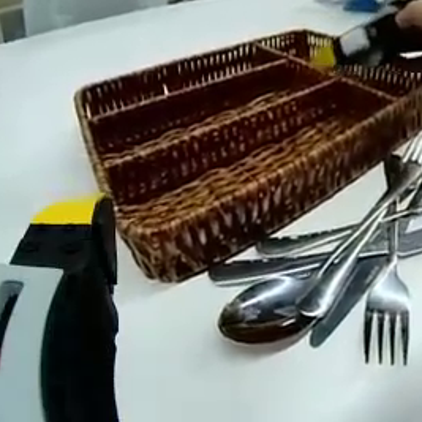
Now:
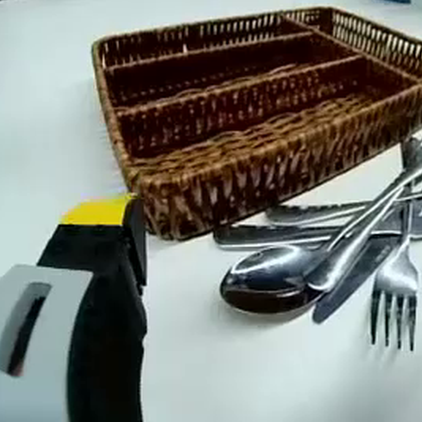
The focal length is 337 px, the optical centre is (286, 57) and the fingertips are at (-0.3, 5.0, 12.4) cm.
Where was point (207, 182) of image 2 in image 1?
[195, 226]
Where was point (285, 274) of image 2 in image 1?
[279, 304]
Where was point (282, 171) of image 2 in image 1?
[266, 206]
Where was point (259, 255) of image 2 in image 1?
[253, 288]
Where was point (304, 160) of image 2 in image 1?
[287, 192]
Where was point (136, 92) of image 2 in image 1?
[122, 138]
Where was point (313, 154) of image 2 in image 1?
[295, 184]
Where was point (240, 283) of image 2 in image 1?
[237, 317]
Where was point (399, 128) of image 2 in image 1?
[379, 148]
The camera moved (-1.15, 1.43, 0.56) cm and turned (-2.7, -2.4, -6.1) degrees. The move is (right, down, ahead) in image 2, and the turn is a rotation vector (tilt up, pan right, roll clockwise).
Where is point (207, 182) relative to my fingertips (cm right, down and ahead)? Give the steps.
Match in image 1: (195, 226)
Lens distortion: too large to triangulate
Estimated depth ≈ 17.3 cm
Right of the camera ≈ -4.3 cm
Down from the camera ≈ 6.9 cm
Offset = (right, down, depth) - fingertips = (-4.3, 6.9, 17.3) - (-0.3, 5.0, 12.4) = (-4.0, 1.9, 4.9) cm
Between the fingers? no
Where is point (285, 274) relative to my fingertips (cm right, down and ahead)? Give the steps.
Match in image 1: (279, 304)
Lens distortion: too large to triangulate
Estimated depth ≈ 14.4 cm
Right of the camera ≈ -0.1 cm
Down from the camera ≈ 10.9 cm
Offset = (right, down, depth) - fingertips = (-0.1, 10.9, 14.4) - (-0.3, 5.0, 12.4) = (0.2, 5.9, 2.0) cm
Between the fingers? no
